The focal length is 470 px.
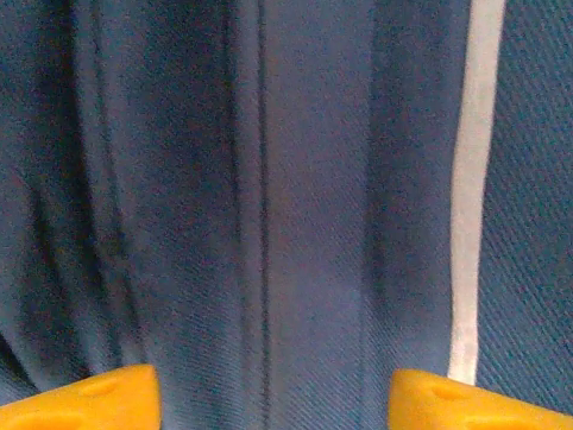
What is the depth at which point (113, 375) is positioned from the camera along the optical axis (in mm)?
83

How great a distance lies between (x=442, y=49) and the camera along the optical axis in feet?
0.30

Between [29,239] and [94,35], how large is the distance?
0.05m

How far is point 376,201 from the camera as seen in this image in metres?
0.11

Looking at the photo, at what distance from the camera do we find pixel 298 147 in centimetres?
10.0

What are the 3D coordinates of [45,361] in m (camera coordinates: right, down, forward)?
(-0.062, 0.038, 0.118)

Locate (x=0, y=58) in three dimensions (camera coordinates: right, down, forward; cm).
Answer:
(-6.4, -3.5, 10.2)

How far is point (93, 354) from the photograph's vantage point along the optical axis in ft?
0.39

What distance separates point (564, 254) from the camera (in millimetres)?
103

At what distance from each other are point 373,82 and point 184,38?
41 millimetres

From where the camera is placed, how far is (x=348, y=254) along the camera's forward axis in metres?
0.11

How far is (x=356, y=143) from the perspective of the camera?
4.07 inches

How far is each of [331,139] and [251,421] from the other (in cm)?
7.4

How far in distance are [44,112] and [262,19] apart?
55 mm

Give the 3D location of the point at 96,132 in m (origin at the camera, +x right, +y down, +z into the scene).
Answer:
(-0.042, -0.018, 0.102)

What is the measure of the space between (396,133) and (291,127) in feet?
0.07

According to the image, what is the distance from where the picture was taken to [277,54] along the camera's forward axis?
93 millimetres

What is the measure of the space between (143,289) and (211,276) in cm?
1.7
